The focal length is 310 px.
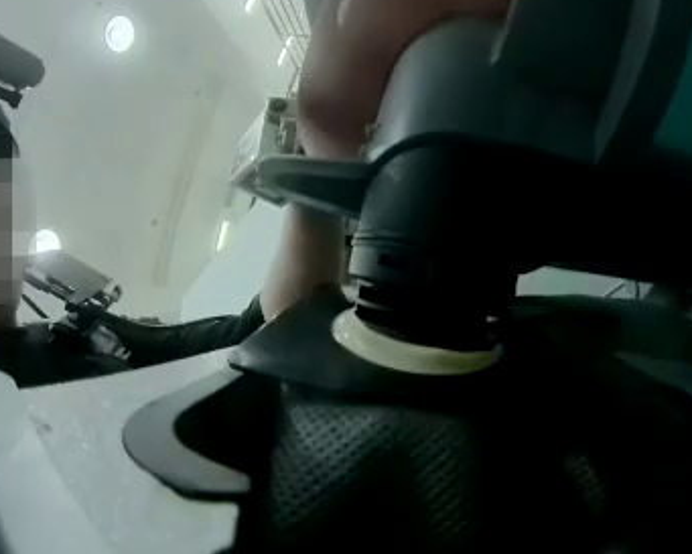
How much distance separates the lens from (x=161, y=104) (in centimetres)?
515.6

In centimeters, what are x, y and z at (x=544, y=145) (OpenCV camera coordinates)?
(7.6, -4.9, 9.4)

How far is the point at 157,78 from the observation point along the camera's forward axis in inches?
186.05

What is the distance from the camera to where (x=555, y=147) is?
93mm

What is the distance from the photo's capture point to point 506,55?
89 millimetres

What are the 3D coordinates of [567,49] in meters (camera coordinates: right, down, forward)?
(0.084, -0.088, 0.077)

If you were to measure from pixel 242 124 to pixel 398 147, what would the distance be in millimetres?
8806

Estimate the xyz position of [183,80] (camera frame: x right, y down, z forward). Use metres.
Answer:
(-3.476, -3.629, 5.262)

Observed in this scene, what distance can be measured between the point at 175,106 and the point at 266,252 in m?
4.010

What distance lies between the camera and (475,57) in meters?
0.094

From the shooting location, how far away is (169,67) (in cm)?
480.3

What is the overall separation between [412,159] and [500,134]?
0.036 metres

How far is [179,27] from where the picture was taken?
4387 millimetres

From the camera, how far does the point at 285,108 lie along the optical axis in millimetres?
269

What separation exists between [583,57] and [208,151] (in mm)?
8131

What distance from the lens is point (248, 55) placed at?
19.961 ft
